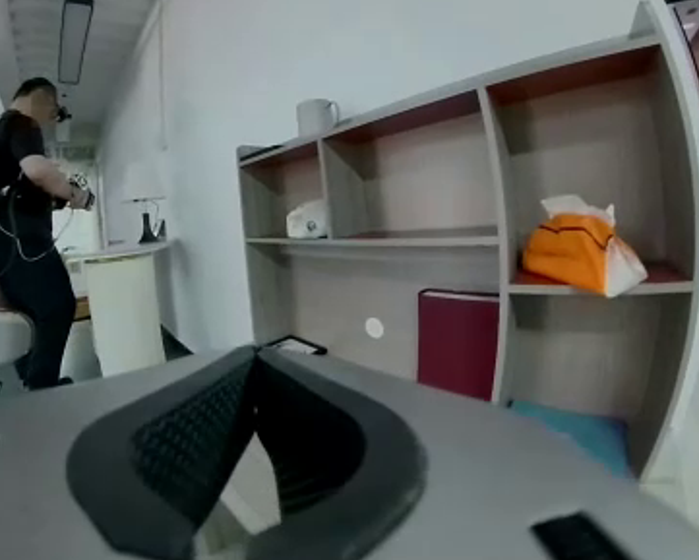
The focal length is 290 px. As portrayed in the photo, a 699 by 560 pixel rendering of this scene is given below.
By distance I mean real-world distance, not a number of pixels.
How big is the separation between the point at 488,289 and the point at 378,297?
0.803ft

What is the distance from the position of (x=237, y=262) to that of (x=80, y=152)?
13.179ft

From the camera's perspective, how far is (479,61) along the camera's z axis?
0.438 m

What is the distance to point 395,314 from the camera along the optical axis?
69.4cm

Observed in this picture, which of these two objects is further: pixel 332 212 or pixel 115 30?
pixel 115 30

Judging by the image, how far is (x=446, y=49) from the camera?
18.05 inches

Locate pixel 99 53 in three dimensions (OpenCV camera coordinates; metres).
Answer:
(-2.239, -2.045, 1.510)

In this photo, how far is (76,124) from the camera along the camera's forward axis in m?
2.562

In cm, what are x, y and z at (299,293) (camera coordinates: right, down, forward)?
(-14.6, 4.2, 87.3)

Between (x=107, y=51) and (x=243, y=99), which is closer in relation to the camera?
(x=243, y=99)

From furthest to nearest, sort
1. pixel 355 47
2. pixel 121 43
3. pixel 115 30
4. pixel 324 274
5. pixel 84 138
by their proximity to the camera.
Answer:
pixel 84 138 → pixel 121 43 → pixel 115 30 → pixel 324 274 → pixel 355 47

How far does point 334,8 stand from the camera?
54.7 centimetres

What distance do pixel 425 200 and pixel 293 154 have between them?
32.3 centimetres

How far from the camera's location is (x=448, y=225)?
57.4cm

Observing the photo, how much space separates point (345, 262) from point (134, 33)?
2.764 metres

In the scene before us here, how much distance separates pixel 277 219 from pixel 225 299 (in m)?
0.518

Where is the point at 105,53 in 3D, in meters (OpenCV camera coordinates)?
(-2.193, -2.056, 1.544)

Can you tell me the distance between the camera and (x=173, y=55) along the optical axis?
109.1cm

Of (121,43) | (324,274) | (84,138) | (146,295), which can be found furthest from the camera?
(84,138)

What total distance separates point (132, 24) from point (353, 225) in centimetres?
266.4

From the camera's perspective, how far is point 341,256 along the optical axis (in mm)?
747

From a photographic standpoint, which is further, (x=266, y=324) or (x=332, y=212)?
(x=266, y=324)

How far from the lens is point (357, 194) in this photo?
637 millimetres
